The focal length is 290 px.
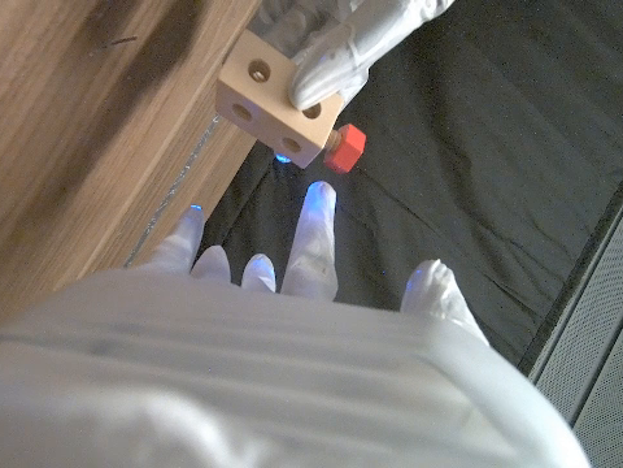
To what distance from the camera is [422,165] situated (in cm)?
70.4

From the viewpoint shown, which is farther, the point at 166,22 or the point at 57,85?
the point at 166,22

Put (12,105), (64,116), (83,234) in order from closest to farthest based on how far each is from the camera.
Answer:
(12,105) → (64,116) → (83,234)

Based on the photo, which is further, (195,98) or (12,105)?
(195,98)

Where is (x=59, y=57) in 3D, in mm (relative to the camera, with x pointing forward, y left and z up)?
(137, 130, 84)

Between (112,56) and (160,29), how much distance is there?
4.4cm

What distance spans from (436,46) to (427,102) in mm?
122

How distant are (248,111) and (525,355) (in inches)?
33.96

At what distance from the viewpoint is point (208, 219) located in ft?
1.956

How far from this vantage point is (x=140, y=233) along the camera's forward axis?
0.331 meters

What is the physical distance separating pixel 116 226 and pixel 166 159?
0.083m

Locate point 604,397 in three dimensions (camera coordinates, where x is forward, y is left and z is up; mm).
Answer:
(1219, -1100, -576)

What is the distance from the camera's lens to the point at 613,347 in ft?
4.056

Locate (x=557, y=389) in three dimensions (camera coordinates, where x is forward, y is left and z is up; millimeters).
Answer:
(1194, -920, -547)

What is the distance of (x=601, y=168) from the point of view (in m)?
0.799

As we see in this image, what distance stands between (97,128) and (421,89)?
2.289 ft

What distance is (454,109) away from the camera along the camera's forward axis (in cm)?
72.3

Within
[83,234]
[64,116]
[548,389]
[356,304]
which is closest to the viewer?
[64,116]

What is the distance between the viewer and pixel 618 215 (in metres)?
0.807

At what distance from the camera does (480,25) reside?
29.10 inches

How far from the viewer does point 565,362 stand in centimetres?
120.2

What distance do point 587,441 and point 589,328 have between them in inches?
15.46

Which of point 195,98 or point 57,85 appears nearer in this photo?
point 57,85
